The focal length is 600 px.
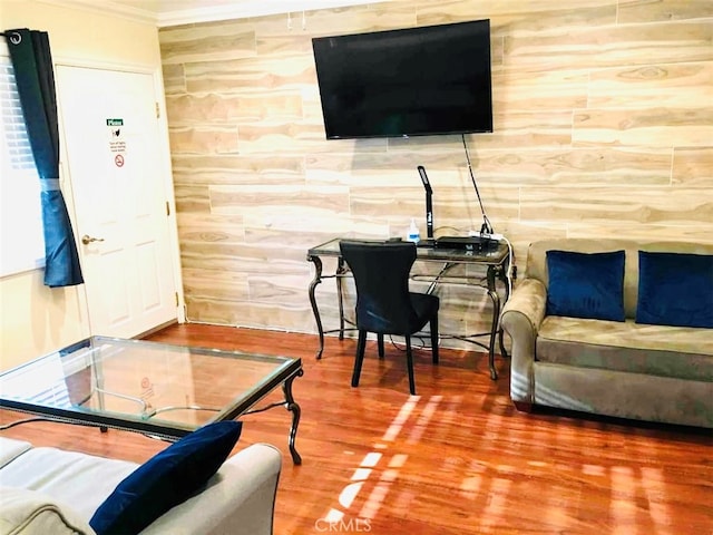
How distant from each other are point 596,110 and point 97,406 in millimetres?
3172

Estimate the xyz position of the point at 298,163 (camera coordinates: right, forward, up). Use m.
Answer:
(-0.43, 4.44, 0.77)

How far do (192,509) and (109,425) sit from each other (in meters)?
1.05

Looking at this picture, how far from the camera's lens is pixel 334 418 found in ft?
10.7

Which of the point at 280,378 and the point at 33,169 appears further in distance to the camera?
the point at 33,169

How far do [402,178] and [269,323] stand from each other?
1.63 metres

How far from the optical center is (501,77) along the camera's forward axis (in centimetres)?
379

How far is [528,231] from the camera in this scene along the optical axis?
12.9ft

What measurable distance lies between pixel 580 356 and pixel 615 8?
2045 millimetres

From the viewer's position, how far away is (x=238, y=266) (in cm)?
483

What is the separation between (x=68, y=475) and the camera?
1944mm

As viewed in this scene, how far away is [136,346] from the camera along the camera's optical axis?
3227 millimetres

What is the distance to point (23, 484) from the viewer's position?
75.2 inches

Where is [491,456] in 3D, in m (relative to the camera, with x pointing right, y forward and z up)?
(0.64, 2.84, -0.90)

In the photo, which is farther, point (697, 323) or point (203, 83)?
point (203, 83)

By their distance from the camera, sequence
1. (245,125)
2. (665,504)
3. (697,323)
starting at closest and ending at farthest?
(665,504) → (697,323) → (245,125)

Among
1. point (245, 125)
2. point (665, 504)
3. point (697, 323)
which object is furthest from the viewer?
point (245, 125)

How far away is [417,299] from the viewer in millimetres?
3730

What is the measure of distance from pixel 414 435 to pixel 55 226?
2.56 m

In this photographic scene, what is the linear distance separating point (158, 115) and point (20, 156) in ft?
4.22

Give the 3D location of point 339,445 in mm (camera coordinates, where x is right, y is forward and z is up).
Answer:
(-86, 2996, -890)

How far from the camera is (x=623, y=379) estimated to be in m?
2.97

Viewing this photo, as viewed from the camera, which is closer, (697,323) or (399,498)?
(399,498)
